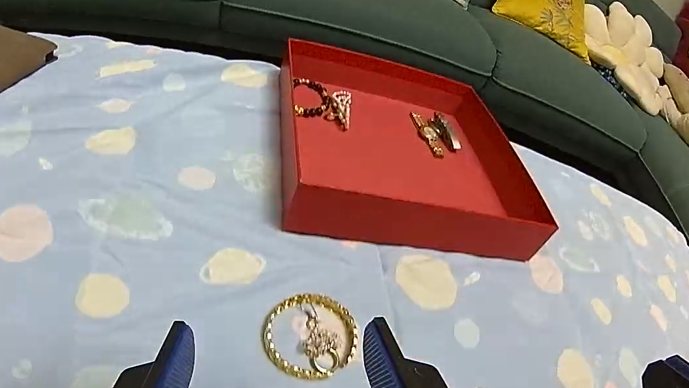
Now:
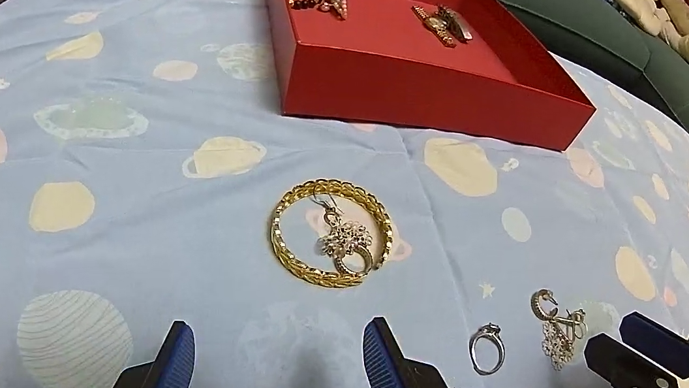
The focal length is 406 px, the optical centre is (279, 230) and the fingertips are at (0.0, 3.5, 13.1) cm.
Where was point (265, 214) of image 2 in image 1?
[261, 319]
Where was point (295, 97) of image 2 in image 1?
[294, 219]
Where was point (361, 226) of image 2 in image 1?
[334, 333]
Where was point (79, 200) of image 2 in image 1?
[116, 292]
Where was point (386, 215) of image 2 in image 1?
[355, 325]
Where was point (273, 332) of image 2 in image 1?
out of view
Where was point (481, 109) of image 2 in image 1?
[452, 231]
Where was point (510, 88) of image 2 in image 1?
[477, 217]
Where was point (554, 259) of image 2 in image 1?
[498, 361]
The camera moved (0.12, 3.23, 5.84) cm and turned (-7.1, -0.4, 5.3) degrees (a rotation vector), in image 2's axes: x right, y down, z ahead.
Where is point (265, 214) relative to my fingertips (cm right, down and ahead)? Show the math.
Match in image 1: (261, 319)
Lens distortion: small
Corrected for the turn = (261, 319) rotated by (7.1, 0.4, -5.3) degrees = (270, 269)
Parallax in y = 269 − 214 = 55 px
Pixels from centre = 269 − 230 = 39 px
Depth = (focal length × move down − pixels from centre × move ahead) ÷ parallax = (406 × 3.23 − 39 × 5.84) ÷ 55 = (1311.38 − 227.76) ÷ 55 = 1083.62 ÷ 55 = 19.7 cm
Right of the camera = (x − centre x) × depth ÷ focal length = (265 − 279) × 19.7 ÷ 406 = -0.7 cm
Down from the camera = (y − centre y) × depth ÷ focal length = (214 − 230) × 19.7 ÷ 406 = -0.8 cm
Offset = (right, down, depth) − fingertips = (-0.7, -0.8, 19.7) − (0.0, 3.5, 13.1) = (-0.7, -4.3, 6.6) cm
Between the fingers? no
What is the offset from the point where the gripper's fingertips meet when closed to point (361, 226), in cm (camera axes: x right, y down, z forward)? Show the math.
Match in image 1: (334, 333)
Lens distortion: too large to triangulate
Estimated depth ≈ 19.6 cm
Right of the camera = (x − centre x) × depth ÷ focal length = (361 − 279) × 19.6 ÷ 406 = 4.0 cm
Down from the camera = (y − centre y) × depth ÷ focal length = (226 − 230) × 19.6 ÷ 406 = -0.2 cm
Offset = (right, down, depth) − fingertips = (4.0, -0.2, 19.6) − (0.0, 3.5, 13.1) = (4.0, -3.7, 6.5) cm
Between the fingers? no
